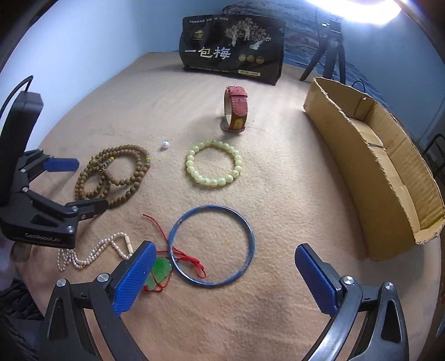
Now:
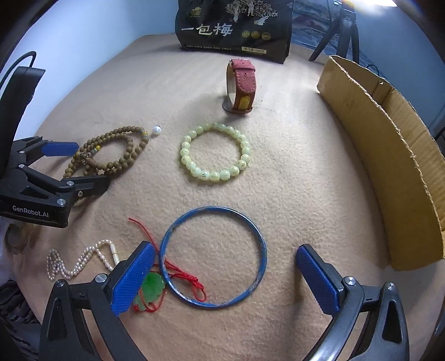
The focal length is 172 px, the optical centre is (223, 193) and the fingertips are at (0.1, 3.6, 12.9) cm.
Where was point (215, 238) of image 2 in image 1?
[213, 230]
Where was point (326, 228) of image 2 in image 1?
[305, 223]
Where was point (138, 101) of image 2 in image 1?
[146, 118]
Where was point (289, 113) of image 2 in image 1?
[276, 131]
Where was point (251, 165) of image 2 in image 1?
[242, 174]
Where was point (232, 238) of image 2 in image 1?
[227, 229]
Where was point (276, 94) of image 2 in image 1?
[266, 115]
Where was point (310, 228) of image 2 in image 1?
[291, 223]
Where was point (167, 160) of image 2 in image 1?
[175, 169]
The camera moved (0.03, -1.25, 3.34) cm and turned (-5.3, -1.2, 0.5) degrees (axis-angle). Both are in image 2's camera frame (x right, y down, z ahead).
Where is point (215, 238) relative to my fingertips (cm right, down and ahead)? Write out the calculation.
In image 1: (213, 230)
Lens distortion: small
Corrected for the turn = (213, 230) rotated by (5.3, 1.2, -0.5) degrees = (217, 214)
Disparity in y = 214 - 238 = -24 px
Pixels from centre = 214 - 193 = 21 px
Depth = (focal length × move down - pixels from centre × move ahead) / disparity = (172 × (-1.25) - 21 × 3.34) / (-24) = (-215 - 70.14) / (-24) = -285.14 / (-24) = 11.9 cm
Right of the camera ≈ -0.6 cm
Down from the camera ≈ 3.3 cm
From the fingertips = (right, down, depth) - fingertips = (-0.6, 3.3, 11.9) - (0.1, 3.6, 12.9) = (-0.7, -0.3, -1.0) cm
Between the fingers? yes
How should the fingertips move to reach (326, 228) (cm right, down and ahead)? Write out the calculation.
In image 1: (305, 223)
Lens distortion: large, but it mostly cancels out here
Corrected for the turn = (305, 223) rotated by (5.3, 1.2, -0.5) degrees = (309, 206)
Disparity in y = 206 - 228 = -22 px
Pixels from centre = 206 - 193 = 13 px
Depth = (focal length × move down - pixels from centre × move ahead) / disparity = (172 × (-1.25) - 13 × 3.34) / (-22) = (-215 - 43.42) / (-22) = -258.42 / (-22) = 11.7 cm
Right of the camera ≈ 8.2 cm
Down from the camera ≈ 2.8 cm
From the fingertips = (right, down, depth) - fingertips = (8.2, 2.8, 11.7) - (0.1, 3.6, 12.9) = (8.1, -0.8, -1.2) cm
Between the fingers? no
